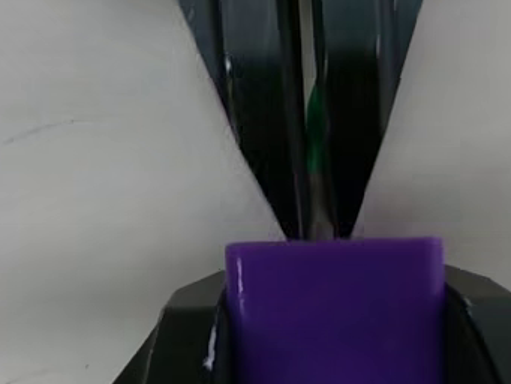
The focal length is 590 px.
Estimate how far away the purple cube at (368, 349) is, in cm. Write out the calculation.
Physical span: about 2.7 cm
Endpoints: (235, 353), (441, 347)
Span in the image = sqrt((441 - 235)^2 + (353 - 347)^2) = 206 px
Depth = focal length * physical span / span in the image = 590 * 2.7 / 206 = 7.7 cm
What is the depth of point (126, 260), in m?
0.102
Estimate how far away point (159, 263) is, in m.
0.101
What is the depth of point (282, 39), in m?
0.075
